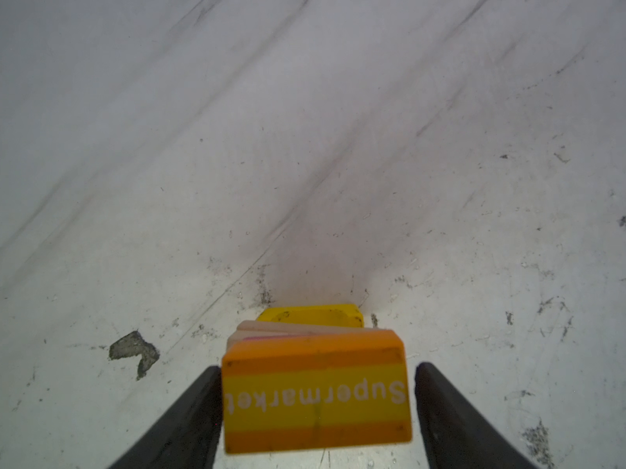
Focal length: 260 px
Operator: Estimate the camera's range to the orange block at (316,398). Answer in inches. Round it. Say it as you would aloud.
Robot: Three inches
